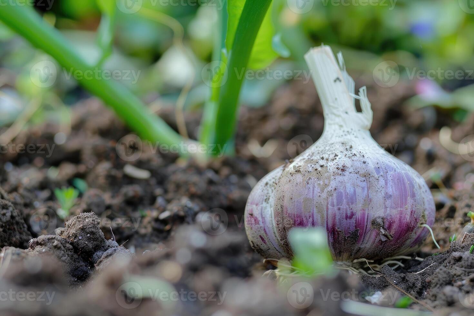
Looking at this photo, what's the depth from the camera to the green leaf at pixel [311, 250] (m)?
Maybe 0.140 metres.
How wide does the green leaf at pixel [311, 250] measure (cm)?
I'd put it at 0.9 centimetres.
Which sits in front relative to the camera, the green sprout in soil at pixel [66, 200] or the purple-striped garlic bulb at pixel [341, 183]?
The closer one is the purple-striped garlic bulb.
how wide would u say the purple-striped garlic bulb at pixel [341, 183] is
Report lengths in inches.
My estimate is 2.0 inches.
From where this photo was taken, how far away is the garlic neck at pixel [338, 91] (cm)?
I'd say 19.9 centimetres.
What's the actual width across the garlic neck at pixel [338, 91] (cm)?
Approximately 1.2 centimetres.
